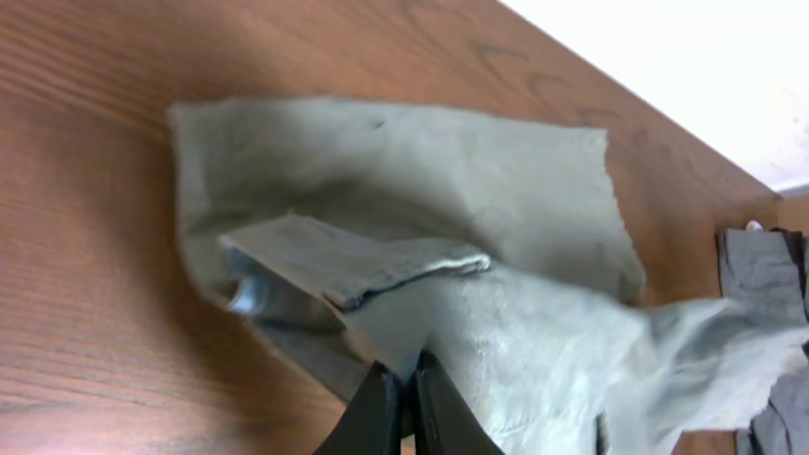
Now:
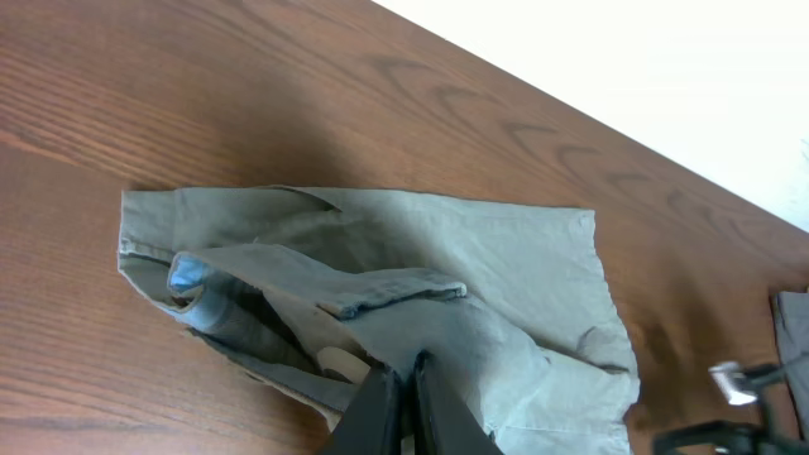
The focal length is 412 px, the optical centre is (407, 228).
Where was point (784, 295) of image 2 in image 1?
[729, 232]
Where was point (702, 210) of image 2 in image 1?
[663, 149]
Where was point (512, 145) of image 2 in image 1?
[482, 70]
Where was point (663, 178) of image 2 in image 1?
[629, 115]
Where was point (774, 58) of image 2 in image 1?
out of view
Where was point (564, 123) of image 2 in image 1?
[535, 49]
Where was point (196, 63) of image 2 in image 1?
out of view
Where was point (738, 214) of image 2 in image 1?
[694, 154]
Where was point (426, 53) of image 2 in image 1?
out of view
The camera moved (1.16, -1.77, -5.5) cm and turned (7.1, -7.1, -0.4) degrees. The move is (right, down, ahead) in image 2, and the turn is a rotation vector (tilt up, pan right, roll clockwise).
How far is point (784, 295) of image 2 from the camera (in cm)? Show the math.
Match in image 1: (729, 232)
Lens distortion: small
With the camera's turn undone = (729, 232) rotated by (-7.1, 7.1, 0.4) degrees = (824, 290)
Disparity in x = 824 - 784 = 40 px
Pixels from centre = 824 - 407 = 417 px
Depth = (focal length × move right - pixels from centre × move ahead) / disparity = (412 × 1.16 - 417 × (-5.5)) / 40 = (477.92 - (-2293.5)) / 40 = 2771.42 / 40 = 69.3 cm
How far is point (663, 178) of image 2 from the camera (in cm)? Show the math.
Match in image 1: (629, 115)
Lens distortion: small
With the camera's turn undone = (629, 115) rotated by (-7.1, 7.1, 0.4) degrees = (693, 164)
Disparity in x = 693 - 663 = 30 px
Pixels from centre = 693 - 407 = 286 px
Depth = (focal length × move right - pixels from centre × move ahead) / disparity = (412 × 1.16 - 286 × (-5.5)) / 30 = (477.92 - (-1573)) / 30 = 2050.92 / 30 = 68.4 cm
